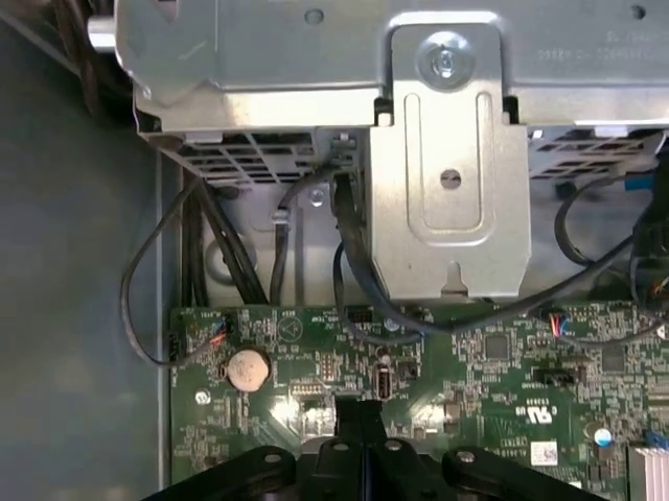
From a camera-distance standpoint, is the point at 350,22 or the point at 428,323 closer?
the point at 350,22

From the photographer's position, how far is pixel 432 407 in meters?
0.204

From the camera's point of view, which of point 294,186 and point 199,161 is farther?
point 294,186

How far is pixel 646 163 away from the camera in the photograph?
17.3cm

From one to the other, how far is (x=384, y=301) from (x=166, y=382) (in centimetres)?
12.5

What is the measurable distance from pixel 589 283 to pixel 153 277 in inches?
8.53

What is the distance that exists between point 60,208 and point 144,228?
0.057 meters

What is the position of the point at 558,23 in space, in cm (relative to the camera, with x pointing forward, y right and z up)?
(12.6, 7.0, 7.2)

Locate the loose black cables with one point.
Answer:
[358, 254]

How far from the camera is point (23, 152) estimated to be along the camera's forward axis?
4.48 inches

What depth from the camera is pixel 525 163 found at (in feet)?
0.413

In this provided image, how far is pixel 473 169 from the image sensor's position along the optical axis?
12.5 centimetres

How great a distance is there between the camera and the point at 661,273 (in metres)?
0.207

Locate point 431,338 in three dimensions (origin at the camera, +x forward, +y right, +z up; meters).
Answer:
(0.205, 0.049, -0.041)

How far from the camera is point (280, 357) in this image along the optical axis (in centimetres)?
20.5

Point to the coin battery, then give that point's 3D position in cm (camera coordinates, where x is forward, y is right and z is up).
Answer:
(249,366), at (19.9, -4.0, -5.4)

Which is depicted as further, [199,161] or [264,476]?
[199,161]

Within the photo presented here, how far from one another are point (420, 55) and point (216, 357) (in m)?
0.161

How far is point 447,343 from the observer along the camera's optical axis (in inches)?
8.08
